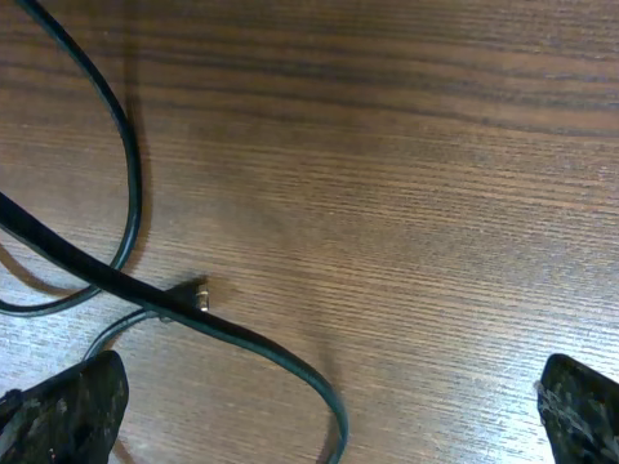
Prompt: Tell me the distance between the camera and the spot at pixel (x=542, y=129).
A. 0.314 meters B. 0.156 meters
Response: B. 0.156 meters

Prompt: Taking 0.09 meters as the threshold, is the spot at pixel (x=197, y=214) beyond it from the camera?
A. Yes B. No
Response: A. Yes

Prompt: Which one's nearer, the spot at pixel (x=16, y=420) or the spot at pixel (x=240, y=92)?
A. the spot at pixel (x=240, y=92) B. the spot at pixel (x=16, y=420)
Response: B. the spot at pixel (x=16, y=420)

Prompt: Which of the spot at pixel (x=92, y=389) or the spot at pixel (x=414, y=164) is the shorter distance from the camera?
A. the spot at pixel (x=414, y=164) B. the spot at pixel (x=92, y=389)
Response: B. the spot at pixel (x=92, y=389)

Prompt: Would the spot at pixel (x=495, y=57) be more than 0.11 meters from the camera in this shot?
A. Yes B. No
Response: A. Yes

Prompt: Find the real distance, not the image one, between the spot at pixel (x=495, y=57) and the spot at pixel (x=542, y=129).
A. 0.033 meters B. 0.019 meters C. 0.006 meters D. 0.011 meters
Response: A. 0.033 meters

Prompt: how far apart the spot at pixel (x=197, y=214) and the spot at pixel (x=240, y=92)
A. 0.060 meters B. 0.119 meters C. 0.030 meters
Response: A. 0.060 meters

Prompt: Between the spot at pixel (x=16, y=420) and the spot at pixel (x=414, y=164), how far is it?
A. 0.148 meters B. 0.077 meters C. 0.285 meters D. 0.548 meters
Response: A. 0.148 meters

